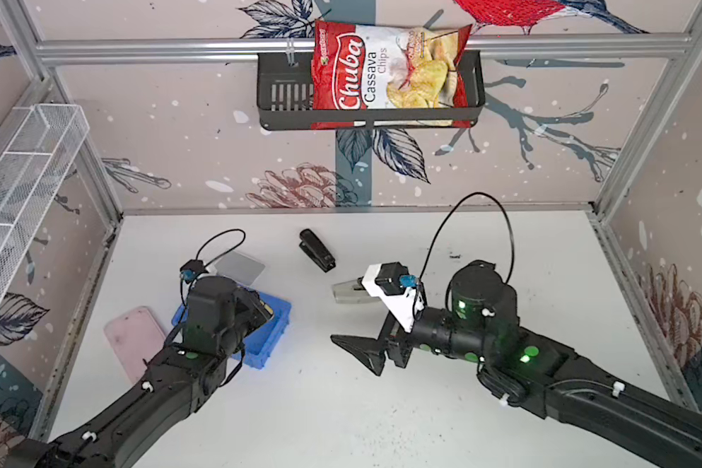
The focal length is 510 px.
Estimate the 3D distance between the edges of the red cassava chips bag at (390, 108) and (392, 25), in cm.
13.4
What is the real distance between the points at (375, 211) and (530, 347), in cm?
72.7
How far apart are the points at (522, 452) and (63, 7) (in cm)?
110.3
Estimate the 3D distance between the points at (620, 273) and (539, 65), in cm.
50.0
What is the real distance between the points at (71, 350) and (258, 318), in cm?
50.6
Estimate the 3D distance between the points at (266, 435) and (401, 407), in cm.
24.4
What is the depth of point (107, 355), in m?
0.988
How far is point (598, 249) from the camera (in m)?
1.167
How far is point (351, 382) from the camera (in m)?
0.953
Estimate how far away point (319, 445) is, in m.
0.892
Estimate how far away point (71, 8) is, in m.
0.902
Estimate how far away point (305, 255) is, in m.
1.142
